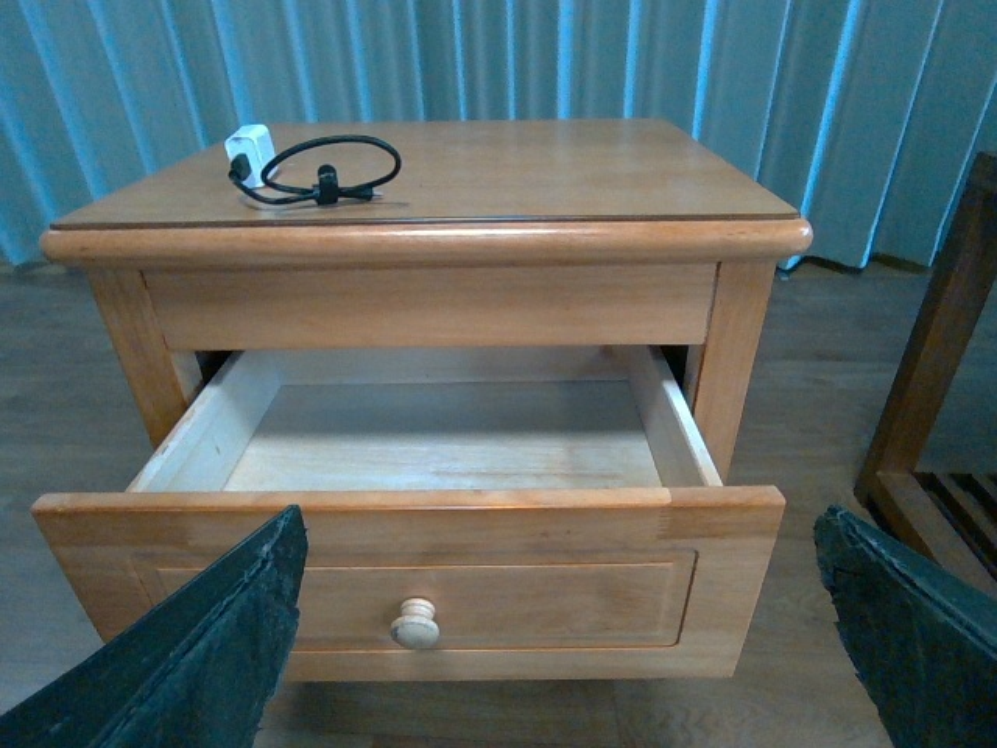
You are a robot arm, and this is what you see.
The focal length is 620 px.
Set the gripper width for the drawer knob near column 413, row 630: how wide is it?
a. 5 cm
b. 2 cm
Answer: b
